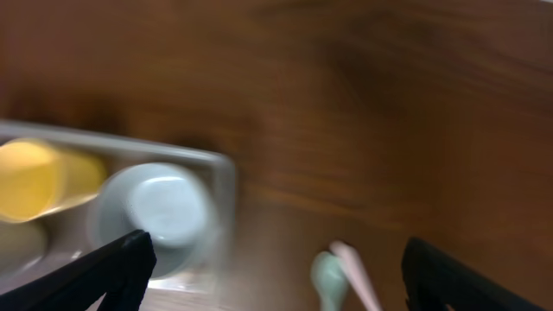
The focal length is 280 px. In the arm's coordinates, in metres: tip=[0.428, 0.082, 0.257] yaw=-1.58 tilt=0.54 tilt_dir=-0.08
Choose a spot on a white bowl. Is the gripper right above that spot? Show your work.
White bowl: at (154, 199)
Going straight down, the gripper lands at: (266, 205)
Gap right in the picture ~ -0.133 m
Gap up in the picture ~ 0.008 m
Picture right, in the arm's axes = (cos(yaw), sin(yaw)) = (cos(-1.58), sin(-1.58)) = (-0.009, -1.000)
Picture up, in the arm's axes = (-sin(yaw), cos(yaw)) = (1.000, -0.009)
Move = gap right * picture right + gap up * picture up = -0.133 * (-0.009, -1.000) + 0.008 * (1.000, -0.009) = (0.009, 0.133) m
New position = tip + move = (0.428, 0.082) + (0.009, 0.133) = (0.437, 0.215) m
Distance to move = sqrt(0.009**2 + 0.133**2) = 0.133 m
Lined up (within 0.02 m)? 0.133 >= 0.02, so no
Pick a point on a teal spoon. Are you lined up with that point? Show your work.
Teal spoon: at (329, 279)
Going straight down, the gripper lands at: (266, 205)
Gap right in the picture ~ 0.080 m
Gap up in the picture ~ -0.092 m
Picture right, in the arm's axes = (cos(yaw), sin(yaw)) = (cos(-1.58), sin(-1.58)) = (-0.009, -1.000)
Picture up, in the arm's axes = (-sin(yaw), cos(yaw)) = (1.000, -0.009)
Move = gap right * picture right + gap up * picture up = 0.080 * (-0.009, -1.000) + (-0.092) * (1.000, -0.009) = (-0.093, -0.079) m
New position = tip + move = (0.428, 0.082) + (-0.093, -0.079) = (0.335, 0.003) m
Distance to move = sqrt((-0.093)**2 + (-0.079)**2) = 0.122 m
Lined up (within 0.02 m)? 0.122 >= 0.02, so no
